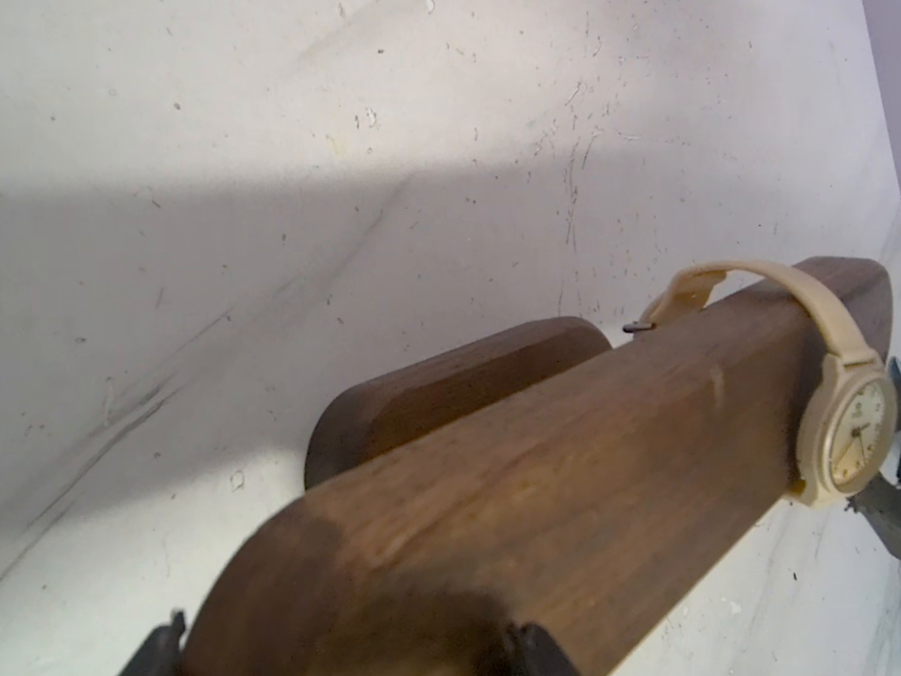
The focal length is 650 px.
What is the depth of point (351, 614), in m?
0.08
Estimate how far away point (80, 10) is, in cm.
15.6
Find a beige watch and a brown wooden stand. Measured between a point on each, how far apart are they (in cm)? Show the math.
Beige watch: at (851, 415), depth ≈ 16.1 cm
Brown wooden stand: at (551, 507), depth ≈ 10.0 cm
Offset across the image ≈ 9.4 cm
Depth offset = 16.1 - 10.0 = 6.1 cm
Distance = √(offset across the image² + depth offset²) = √(9.4² + 6.1²) = 11.2 cm
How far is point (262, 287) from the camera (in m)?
0.17
